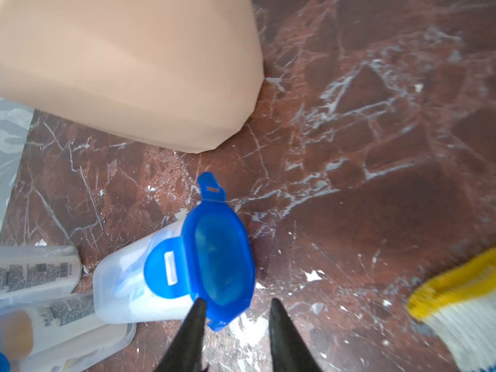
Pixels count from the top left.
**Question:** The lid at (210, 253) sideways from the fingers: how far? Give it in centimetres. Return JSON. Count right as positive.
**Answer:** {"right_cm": -1.9}

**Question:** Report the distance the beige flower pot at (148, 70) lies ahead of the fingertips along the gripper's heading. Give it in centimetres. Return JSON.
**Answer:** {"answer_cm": 7.3}

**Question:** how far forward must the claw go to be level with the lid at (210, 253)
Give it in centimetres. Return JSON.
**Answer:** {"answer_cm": 5.3}

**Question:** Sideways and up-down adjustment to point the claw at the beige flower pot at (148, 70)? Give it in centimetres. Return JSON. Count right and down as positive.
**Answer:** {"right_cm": -5.1, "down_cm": -9.0}

